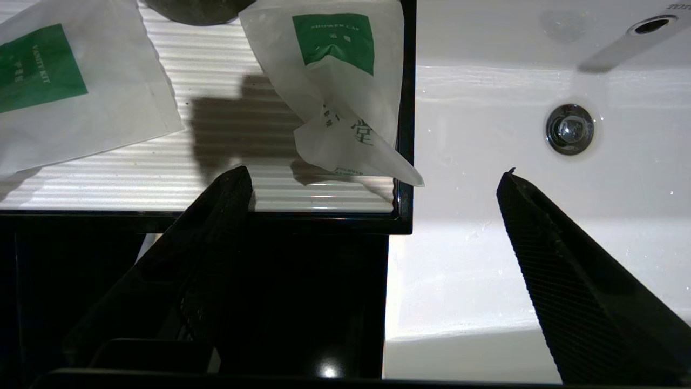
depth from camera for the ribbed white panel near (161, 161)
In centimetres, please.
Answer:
Along the camera's viewing axis, the ribbed white panel near (161, 161) is 14.6 cm out.
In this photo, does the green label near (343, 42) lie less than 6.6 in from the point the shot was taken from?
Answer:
Yep.
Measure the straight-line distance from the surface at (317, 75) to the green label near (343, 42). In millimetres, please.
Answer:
Straight-line distance, the surface at (317, 75) to the green label near (343, 42): 15 mm.
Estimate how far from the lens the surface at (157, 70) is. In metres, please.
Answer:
The depth of the surface at (157, 70) is 0.139 m.
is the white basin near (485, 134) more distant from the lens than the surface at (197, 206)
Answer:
Yep.
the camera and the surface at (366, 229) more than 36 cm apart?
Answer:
Nope.
